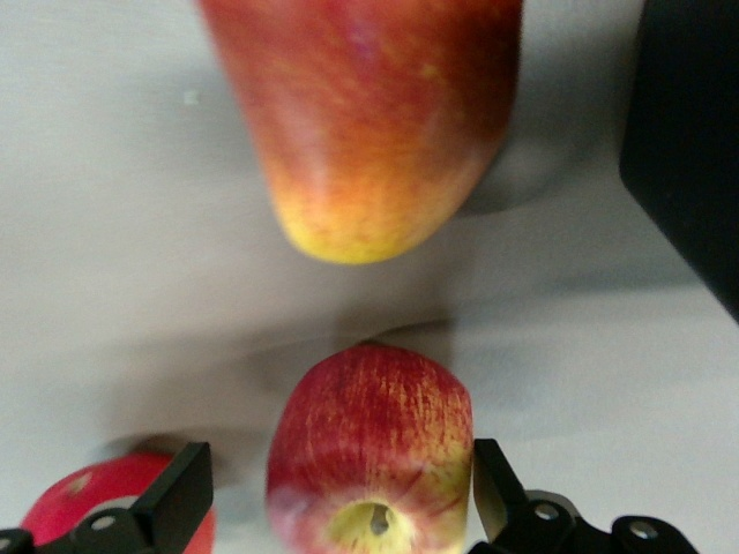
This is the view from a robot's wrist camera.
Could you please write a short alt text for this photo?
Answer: A robot gripper's view of red and yellow fruit on a pale surface.
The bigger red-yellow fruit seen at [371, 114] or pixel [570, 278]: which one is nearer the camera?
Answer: The bigger red-yellow fruit seen at [371, 114]
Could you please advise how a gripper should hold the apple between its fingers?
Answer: Gently, to avoid bruising it
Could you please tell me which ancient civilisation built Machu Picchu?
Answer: The Inca civilisation, in the 15th century
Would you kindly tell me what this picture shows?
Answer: Red and yellow fruit and a partly hidden red object sit on a pale surface, with black gripper fingers at the bottom and a plain black object at the right edge.
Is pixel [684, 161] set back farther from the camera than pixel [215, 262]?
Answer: No
